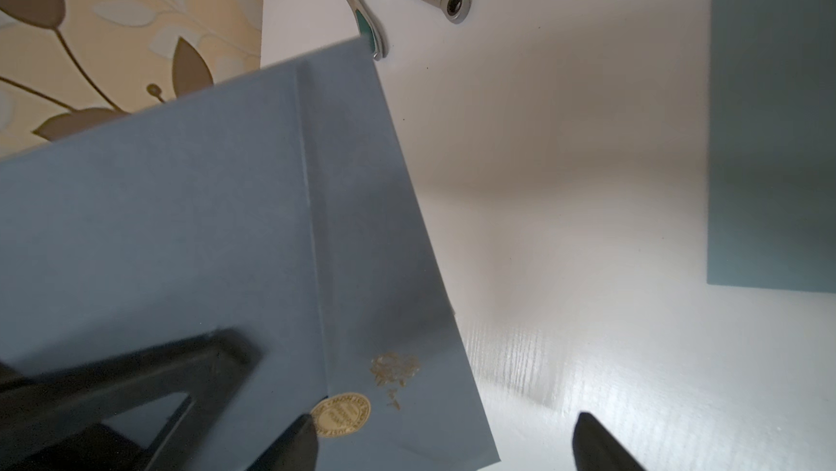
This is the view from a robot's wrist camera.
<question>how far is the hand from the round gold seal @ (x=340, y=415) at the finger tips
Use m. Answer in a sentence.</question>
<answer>The fingertips are 0.06 meters from the round gold seal @ (x=340, y=415).</answer>
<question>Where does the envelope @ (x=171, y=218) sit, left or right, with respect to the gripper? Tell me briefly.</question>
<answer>My answer: left.</answer>
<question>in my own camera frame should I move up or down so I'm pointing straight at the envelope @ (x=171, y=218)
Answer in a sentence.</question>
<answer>The answer is up.</answer>
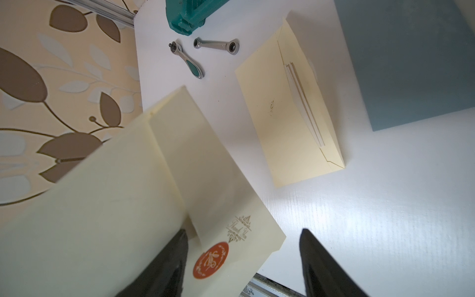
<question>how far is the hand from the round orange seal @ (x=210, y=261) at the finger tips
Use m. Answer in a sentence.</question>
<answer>The fingertips are 0.03 meters from the round orange seal @ (x=210, y=261).</answer>
